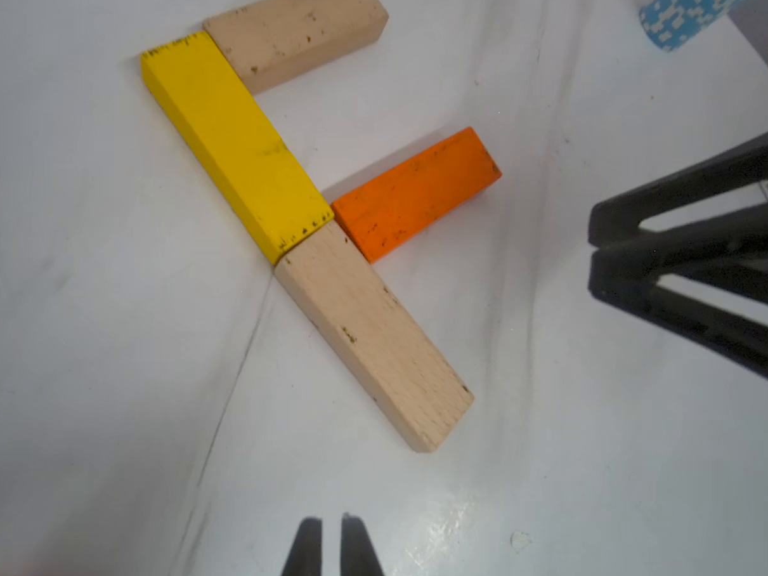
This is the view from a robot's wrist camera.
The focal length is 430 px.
Check whether the yellow block at (191, 79) measures more than 1 centimetre from side to side. (Y/N) Y.
What's the orange block at (407, 198)'s width? Write numbers in words. Three centimetres.
What's the real length of the yellow block at (191, 79), longest dimension? Write numbers in words. Nine centimetres.
To grasp the beige block at (326, 274), what opening width is needed? Write numbers in words. Three centimetres.
How far does the beige block at (326, 274) extend at its longest? Write numbers in words. Nine centimetres.
